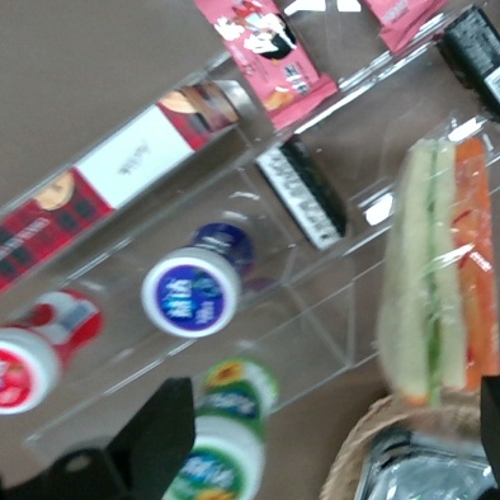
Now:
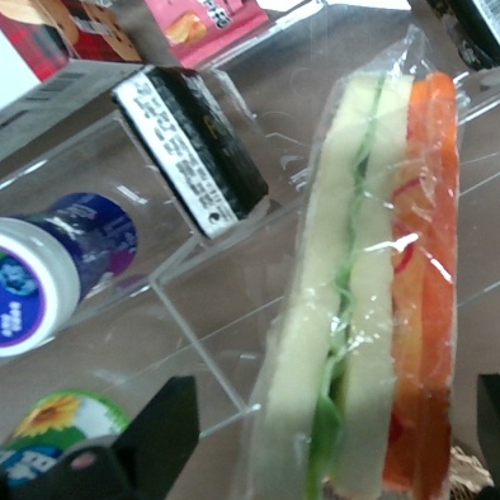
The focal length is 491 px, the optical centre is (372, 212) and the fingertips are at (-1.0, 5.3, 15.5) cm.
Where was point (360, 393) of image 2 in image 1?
[448, 337]
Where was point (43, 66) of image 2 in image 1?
[195, 140]
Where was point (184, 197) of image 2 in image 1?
[303, 225]
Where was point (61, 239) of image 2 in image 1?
[226, 258]
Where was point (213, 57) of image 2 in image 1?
[301, 120]
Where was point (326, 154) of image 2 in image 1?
[409, 200]
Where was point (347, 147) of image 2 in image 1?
[421, 195]
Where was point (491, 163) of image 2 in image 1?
out of view
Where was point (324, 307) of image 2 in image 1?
[422, 291]
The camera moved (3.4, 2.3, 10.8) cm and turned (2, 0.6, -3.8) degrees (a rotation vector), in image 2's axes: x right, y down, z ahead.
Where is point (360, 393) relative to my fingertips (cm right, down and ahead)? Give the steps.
Match in image 1: (448, 337)
Lens distortion: small
Without the rotation = (448, 337) rotated by (-2, -0.6, 3.8) degrees = (434, 360)
Disparity in x = 434 - 360 = 74 px
Pixels from centre = 434 - 372 = 62 px
Depth = (focal length * move right - pixels from centre * move ahead) / disparity = (491 * 3.4 - 62 * 10.8) / 74 = (1669.4 - 669.6) / 74 = 999.8 / 74 = 13.5 cm
Right of the camera = (x - centre x) * depth / focal length = (360 - 372) * 13.5 / 491 = -0.3 cm
Down from the camera = (y - centre y) * depth / focal length = (393 - 212) * 13.5 / 491 = 5.0 cm
From the fingertips = (right, down, depth) - fingertips = (-0.3, 5.0, 13.5) - (-1.0, 5.3, 15.5) = (0.7, -0.3, -2.0) cm
Would the fingertips close on that exact spot? yes
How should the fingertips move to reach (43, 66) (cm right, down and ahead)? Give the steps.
Match in image 1: (195, 140)
Lens distortion: small
Without the rotation = (195, 140) rotated by (-2, -0.6, 3.8) degrees = (195, 145)
Disparity in x = 195 - 43 = 152 px
Pixels from centre = 195 - 372 = -177 px
Depth = (focal length * move right - pixels from centre * move ahead) / disparity = (491 * 3.4 - (-177) * 10.8) / 152 = (1669.4 - (-1911.6)) / 152 = 3581 / 152 = 23.6 cm
Right of the camera ~ -16.0 cm
Down from the camera ~ -7.1 cm
From the fingertips = (right, down, depth) - fingertips = (-16.0, -7.1, 23.6) - (-1.0, 5.3, 15.5) = (-15.0, -12.4, 8.1) cm
Would the fingertips close on that exact spot? no
